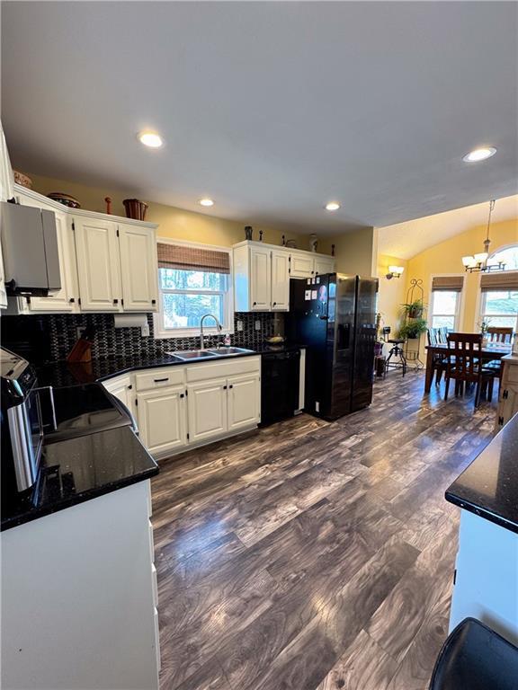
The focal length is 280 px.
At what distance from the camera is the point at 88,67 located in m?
1.31

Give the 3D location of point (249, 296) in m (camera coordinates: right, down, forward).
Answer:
(-0.11, -0.57, 3.39)

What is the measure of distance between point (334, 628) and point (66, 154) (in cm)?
323

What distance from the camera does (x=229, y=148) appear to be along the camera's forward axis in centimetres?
199

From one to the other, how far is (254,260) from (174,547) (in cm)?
282

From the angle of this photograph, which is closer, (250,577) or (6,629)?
(6,629)

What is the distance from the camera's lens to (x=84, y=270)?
7.66 feet

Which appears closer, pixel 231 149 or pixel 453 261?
pixel 231 149

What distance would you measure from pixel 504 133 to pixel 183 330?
3.07 m

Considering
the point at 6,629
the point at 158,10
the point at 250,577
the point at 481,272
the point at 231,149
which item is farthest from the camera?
the point at 481,272

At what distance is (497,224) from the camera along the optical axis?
581 cm

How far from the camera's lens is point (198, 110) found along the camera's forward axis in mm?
1607

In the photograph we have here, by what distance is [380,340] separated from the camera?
20.8 feet

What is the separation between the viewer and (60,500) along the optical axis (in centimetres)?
74

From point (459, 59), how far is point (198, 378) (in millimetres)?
2583

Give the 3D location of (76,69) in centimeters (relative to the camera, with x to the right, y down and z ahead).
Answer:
(-85, -128, 132)

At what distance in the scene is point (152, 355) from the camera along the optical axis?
297 cm

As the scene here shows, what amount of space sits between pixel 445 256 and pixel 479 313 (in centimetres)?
146

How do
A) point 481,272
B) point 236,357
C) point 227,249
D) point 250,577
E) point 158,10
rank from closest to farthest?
1. point 158,10
2. point 250,577
3. point 236,357
4. point 227,249
5. point 481,272

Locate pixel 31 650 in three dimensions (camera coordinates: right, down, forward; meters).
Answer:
(-0.58, 0.78, 0.73)

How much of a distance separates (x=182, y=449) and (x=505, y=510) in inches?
99.0

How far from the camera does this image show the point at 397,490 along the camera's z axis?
2209 millimetres

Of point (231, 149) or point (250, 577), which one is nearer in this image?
point (250, 577)
